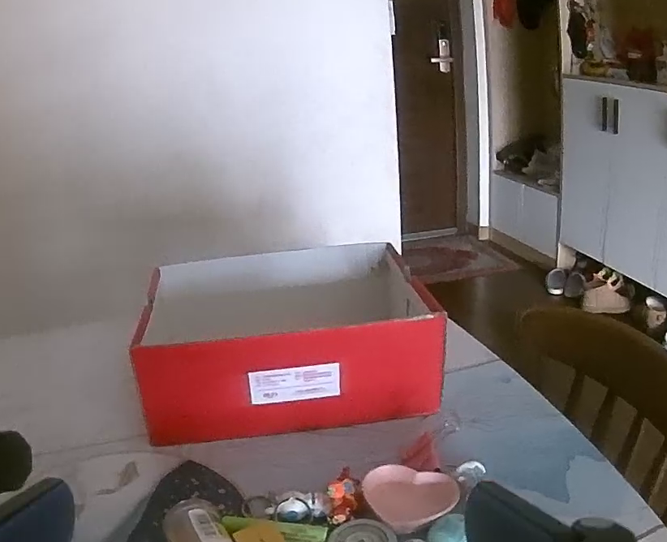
(1) Of the two, the point at column 135, row 268 and the point at column 522, row 249, which one is farther back?
Solution: The point at column 522, row 249.
(2) Compute the depth difference, the point at column 124, row 133 minus the point at column 105, row 449. A rough figure will do.
Solution: ~0.8 m.
(3) what depth is the point at column 281, row 434 at
A rough figure will do.
Solution: ~0.5 m.
(4) Is the camera more than 3 m away from the point at column 71, row 260? Answer yes or no.
Solution: No.
(5) If I'm looking through this camera, how far away is the point at column 410, row 182? A rough figure will do.
Solution: ~3.1 m.
(6) Give an estimate of the distance between the point at column 135, row 268 and the point at column 124, row 133. A rough figure will do.
Solution: ~0.3 m.
